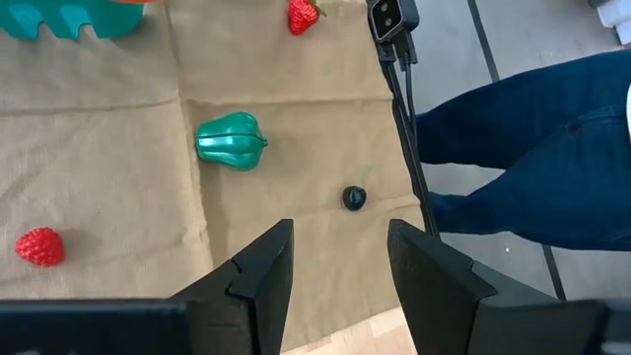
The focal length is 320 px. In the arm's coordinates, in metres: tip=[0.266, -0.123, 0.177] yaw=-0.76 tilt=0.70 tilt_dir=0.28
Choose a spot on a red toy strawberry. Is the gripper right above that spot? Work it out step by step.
Red toy strawberry: pixel (40, 246)
Where the gripper would land: (246, 249)
Gap right in the picture ~ -0.139 m
Gap up in the picture ~ 0.000 m
Picture right, in the arm's axes = (cos(yaw), sin(yaw)) = (cos(-0.76), sin(-0.76)) = (0.725, -0.689)
Picture up, in the arm's axes = (-sin(yaw), cos(yaw)) = (0.689, 0.725)
Move = gap right * picture right + gap up * picture up = -0.139 * (0.725, -0.689) + 0.000 * (0.689, 0.725) = (-0.101, 0.096) m
Goal = tip + move = (0.266, -0.123) + (-0.101, 0.096) = (0.165, -0.027) m
Length of the move = sqrt((-0.101)**2 + 0.096**2) = 0.139 m
Lined up (within 0.02 m)? 0.139 >= 0.02, so no
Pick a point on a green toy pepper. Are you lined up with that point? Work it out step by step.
Green toy pepper: pixel (230, 141)
Where the gripper would land: (246, 249)
Gap right in the picture ~ -0.023 m
Gap up in the picture ~ 0.085 m
Picture right, in the arm's axes = (cos(yaw), sin(yaw)) = (cos(-0.76), sin(-0.76)) = (0.725, -0.689)
Picture up, in the arm's axes = (-sin(yaw), cos(yaw)) = (0.689, 0.725)
Move = gap right * picture right + gap up * picture up = -0.023 * (0.725, -0.689) + 0.085 * (0.689, 0.725) = (0.042, 0.077) m
Goal = tip + move = (0.266, -0.123) + (0.042, 0.077) = (0.308, -0.046) m
Length of the move = sqrt(0.042**2 + 0.077**2) = 0.088 m
Lined up (within 0.02 m)? 0.088 >= 0.02, so no
